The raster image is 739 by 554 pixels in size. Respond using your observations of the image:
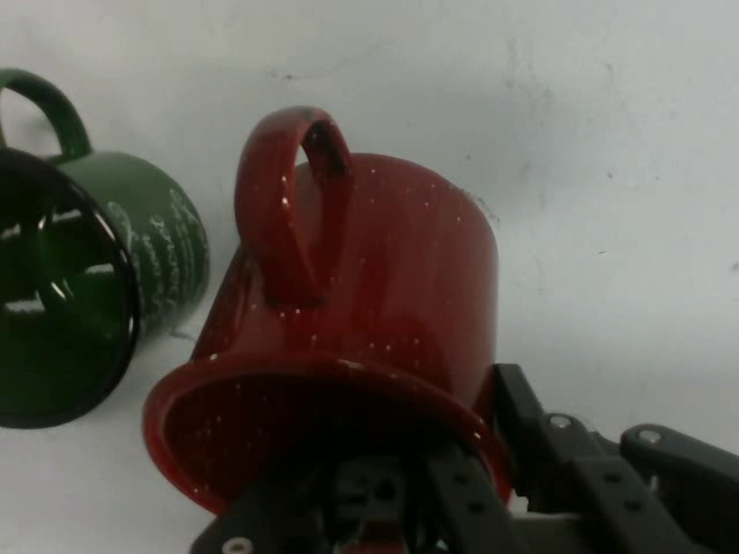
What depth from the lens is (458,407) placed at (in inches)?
5.11

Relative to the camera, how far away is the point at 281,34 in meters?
0.27

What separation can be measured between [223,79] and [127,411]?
0.505 feet

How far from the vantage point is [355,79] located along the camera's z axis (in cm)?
26.5

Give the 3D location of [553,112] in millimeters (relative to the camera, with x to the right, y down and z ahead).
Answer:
(67, -60, 258)

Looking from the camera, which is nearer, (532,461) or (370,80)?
(532,461)

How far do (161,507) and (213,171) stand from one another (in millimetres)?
160

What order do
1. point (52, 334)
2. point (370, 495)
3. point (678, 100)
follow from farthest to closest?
point (52, 334)
point (678, 100)
point (370, 495)

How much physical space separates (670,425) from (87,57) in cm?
27.3

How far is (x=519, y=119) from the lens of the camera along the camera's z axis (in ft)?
0.85

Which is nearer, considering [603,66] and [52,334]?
[603,66]

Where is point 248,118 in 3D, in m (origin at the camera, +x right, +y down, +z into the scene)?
(-0.048, -0.062, 0.275)

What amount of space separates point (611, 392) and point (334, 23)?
0.18 m

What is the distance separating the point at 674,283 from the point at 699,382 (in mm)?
42

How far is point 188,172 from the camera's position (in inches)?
11.17

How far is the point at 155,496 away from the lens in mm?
326

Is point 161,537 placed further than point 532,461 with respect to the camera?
Yes

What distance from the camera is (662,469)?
131 mm

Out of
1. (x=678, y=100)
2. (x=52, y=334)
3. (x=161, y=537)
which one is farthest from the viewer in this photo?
(x=161, y=537)

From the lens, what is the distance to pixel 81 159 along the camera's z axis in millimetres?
239

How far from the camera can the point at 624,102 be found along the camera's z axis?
25.3 cm

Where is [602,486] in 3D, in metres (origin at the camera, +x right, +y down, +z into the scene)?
(0.035, 0.032, 0.107)
